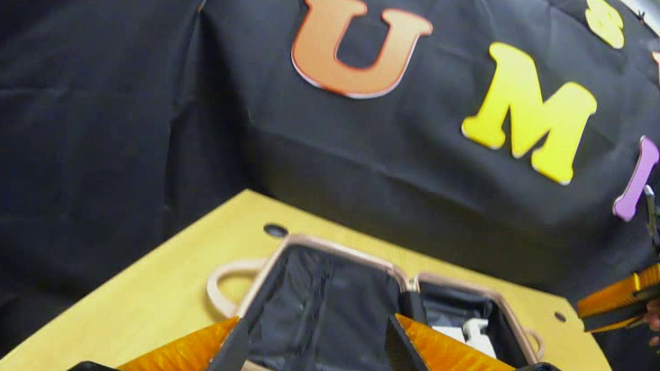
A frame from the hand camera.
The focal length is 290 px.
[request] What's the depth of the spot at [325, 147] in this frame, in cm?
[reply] The camera is 65.8cm from the spot at [325, 147].
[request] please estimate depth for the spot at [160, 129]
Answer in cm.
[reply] Looks like 63.7cm.
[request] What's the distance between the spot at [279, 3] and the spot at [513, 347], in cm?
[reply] About 95.3cm apart.
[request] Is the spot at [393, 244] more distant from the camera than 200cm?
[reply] Nope
